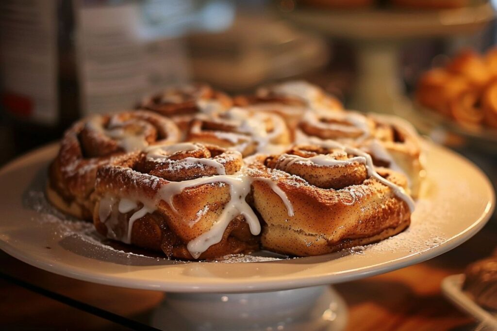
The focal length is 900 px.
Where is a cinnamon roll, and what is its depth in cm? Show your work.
Position in the image: (179, 202)
Opposite edges: (95, 193), (253, 212)
Size in the image = sqrt((253 - 95)^2 + (212 - 193)^2) = 159 px
Actual size ≈ 9.8 cm
Depth = focal length * actual size / size in the image = 900 * 9.8 / 159 = 55.5 cm
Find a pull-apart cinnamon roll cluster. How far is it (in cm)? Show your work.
Position in the image: (240, 173)
Opposite edges: (49, 173), (419, 173)
Size in the image = 419 - 49 = 370 px
Actual size ≈ 23.6 cm
Depth = focal length * actual size / size in the image = 900 * 23.6 / 370 = 57.4 cm
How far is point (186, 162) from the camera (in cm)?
56.3
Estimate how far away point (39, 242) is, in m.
0.54
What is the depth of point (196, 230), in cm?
54.3
